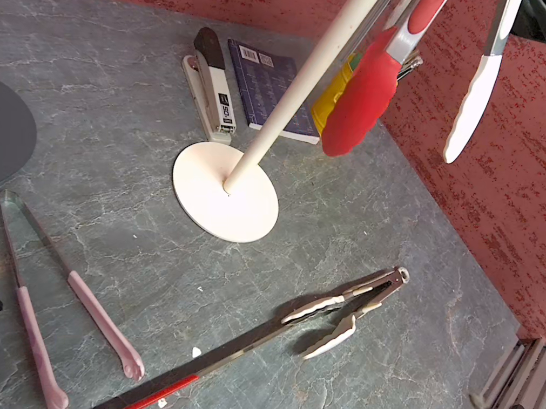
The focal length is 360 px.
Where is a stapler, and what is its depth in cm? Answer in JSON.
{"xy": [205, 66], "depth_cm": 48.5}
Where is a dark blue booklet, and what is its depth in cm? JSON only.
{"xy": [266, 73], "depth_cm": 62.8}
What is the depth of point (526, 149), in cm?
67.5
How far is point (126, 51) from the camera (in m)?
0.480
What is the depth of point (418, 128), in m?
0.810
